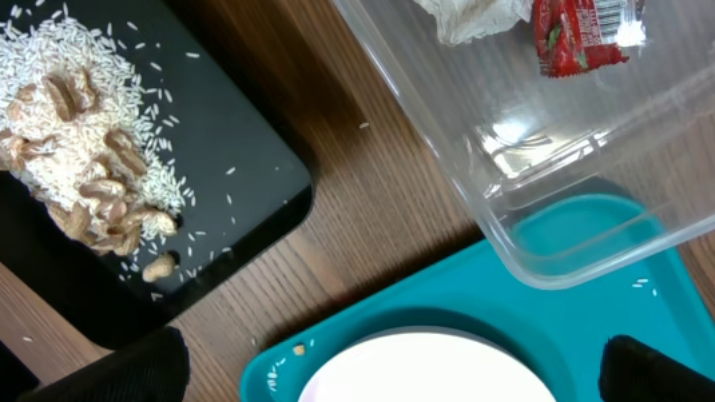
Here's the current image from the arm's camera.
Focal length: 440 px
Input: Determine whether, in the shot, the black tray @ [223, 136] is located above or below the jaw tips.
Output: Above
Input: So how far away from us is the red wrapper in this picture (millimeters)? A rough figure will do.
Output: 201 millimetres
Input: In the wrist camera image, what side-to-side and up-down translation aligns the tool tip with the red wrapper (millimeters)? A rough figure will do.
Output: Right 90 millimetres, then up 65 millimetres
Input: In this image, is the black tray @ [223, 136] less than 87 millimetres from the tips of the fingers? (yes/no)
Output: No
